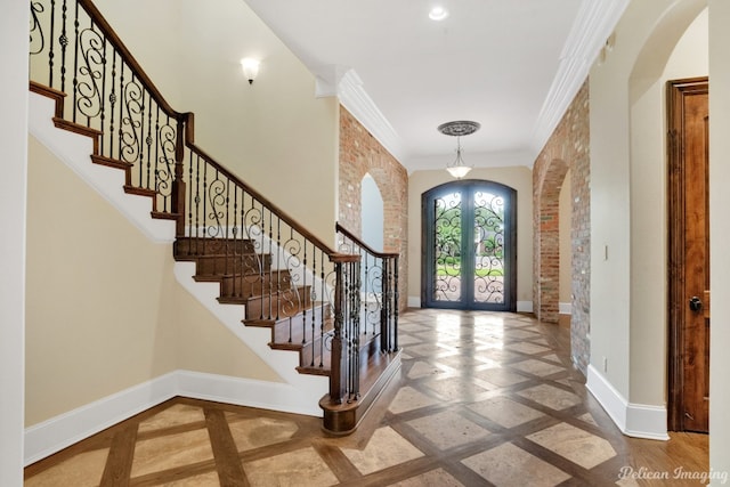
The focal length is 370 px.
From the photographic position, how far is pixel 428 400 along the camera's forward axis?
3.07 meters

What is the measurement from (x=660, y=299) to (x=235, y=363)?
313 centimetres

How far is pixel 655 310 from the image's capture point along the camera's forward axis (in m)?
2.49

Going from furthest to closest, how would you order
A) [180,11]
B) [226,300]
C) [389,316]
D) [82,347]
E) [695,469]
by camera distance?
[180,11] → [389,316] → [226,300] → [82,347] → [695,469]

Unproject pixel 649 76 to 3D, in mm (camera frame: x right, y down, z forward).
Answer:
(1906, -1115, 2492)

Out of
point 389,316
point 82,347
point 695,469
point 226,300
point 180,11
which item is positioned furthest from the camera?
point 180,11

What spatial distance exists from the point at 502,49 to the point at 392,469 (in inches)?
140

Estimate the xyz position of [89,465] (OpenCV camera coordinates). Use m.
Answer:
(-1.59, 1.28, 2.15)

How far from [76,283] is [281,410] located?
5.49 ft

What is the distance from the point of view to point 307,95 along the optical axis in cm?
430

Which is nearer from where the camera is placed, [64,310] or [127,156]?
[64,310]

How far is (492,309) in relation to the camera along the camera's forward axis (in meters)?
7.45

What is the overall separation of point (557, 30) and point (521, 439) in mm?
3223

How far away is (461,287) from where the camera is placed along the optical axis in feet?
25.0

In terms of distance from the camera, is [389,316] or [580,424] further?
[389,316]

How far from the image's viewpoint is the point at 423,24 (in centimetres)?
308

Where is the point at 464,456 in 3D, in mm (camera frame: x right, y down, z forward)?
(601, 1285, 2242)

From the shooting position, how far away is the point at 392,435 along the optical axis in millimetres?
2498

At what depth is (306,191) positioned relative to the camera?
4324 mm

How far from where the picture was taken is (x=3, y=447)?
0.92 meters

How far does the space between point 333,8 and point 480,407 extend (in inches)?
131

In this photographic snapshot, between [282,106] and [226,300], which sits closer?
[226,300]

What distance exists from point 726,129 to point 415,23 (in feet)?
7.59
